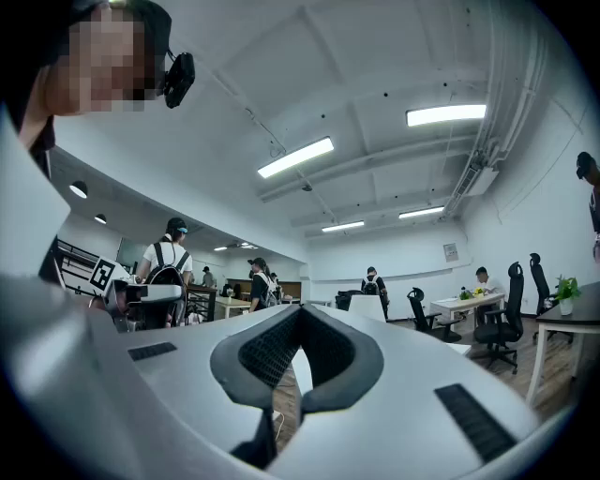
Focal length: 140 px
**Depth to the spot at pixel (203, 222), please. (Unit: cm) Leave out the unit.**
251

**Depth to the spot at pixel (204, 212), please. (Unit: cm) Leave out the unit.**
254

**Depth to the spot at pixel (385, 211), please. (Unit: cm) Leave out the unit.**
352

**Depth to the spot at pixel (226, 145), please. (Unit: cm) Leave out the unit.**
238

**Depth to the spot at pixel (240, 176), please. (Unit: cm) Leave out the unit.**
322

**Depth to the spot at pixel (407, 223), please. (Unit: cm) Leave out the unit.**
384

